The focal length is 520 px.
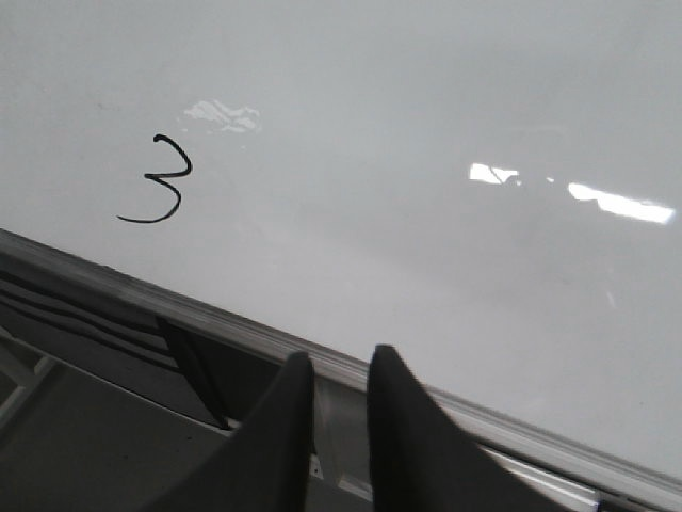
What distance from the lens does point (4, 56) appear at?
37.6cm

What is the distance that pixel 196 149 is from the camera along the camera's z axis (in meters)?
0.334

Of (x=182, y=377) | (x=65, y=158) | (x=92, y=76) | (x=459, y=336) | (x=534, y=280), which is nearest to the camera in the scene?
(x=534, y=280)

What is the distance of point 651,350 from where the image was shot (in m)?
0.267

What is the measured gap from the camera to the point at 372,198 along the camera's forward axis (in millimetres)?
300

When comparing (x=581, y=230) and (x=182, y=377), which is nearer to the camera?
(x=581, y=230)

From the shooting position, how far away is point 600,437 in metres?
0.286

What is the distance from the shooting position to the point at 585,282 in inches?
10.65

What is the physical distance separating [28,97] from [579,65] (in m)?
0.360

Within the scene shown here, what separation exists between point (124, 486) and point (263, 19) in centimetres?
111.2

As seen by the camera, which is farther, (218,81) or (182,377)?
(182,377)

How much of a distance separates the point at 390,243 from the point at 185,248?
0.143 m

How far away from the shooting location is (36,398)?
1.218 meters

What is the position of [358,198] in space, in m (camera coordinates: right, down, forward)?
(0.008, -0.027, 0.303)

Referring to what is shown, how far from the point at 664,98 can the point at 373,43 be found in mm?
142

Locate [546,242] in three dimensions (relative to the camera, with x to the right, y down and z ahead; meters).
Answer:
(0.105, -0.001, 0.273)

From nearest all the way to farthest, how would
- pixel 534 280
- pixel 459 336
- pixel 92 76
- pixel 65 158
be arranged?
pixel 534 280 < pixel 459 336 < pixel 92 76 < pixel 65 158

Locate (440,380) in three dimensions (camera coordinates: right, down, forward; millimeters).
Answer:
(57, 80, 311)

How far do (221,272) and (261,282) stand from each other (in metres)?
0.030

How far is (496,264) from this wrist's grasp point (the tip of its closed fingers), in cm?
18.7

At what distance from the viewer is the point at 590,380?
11.06 inches

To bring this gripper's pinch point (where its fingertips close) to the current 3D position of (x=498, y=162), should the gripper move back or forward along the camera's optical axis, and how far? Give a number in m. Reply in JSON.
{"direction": "forward", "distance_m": 0.154}

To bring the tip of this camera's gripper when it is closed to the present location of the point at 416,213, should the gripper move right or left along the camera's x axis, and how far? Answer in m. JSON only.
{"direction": "right", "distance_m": 0.039}

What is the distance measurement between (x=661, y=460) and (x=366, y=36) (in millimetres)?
274

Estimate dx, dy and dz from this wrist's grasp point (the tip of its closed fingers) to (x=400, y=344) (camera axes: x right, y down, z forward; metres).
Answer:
(0.032, 0.028, 0.197)

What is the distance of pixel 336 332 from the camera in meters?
0.328
